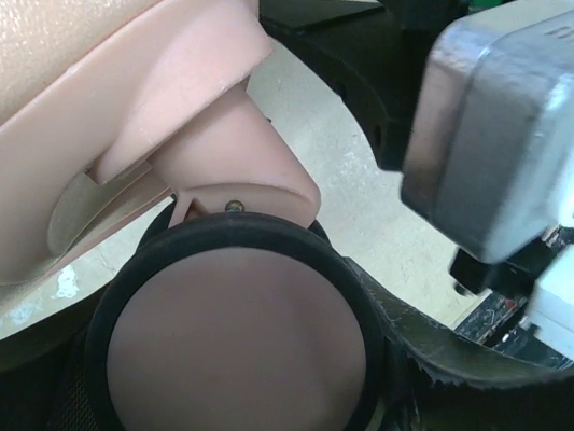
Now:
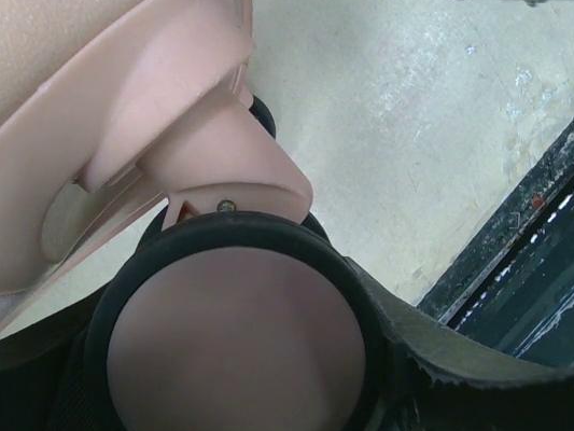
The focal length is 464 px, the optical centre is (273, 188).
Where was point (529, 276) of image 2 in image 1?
hidden
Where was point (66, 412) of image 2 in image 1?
on the gripper
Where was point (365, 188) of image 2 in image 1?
hidden
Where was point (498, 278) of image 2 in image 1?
hidden
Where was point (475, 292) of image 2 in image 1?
hidden
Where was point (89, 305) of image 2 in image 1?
on the gripper
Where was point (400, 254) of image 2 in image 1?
hidden
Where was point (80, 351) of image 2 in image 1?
on the gripper
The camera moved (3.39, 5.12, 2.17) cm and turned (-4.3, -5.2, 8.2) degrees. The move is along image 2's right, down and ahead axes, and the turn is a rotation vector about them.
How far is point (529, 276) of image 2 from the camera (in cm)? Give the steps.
Match in image 1: hidden, so can't triangulate
Depth ≈ 35.7 cm
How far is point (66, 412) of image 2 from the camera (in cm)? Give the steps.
Match in image 1: it moves with the camera, so can't triangulate
Depth ≈ 7.6 cm
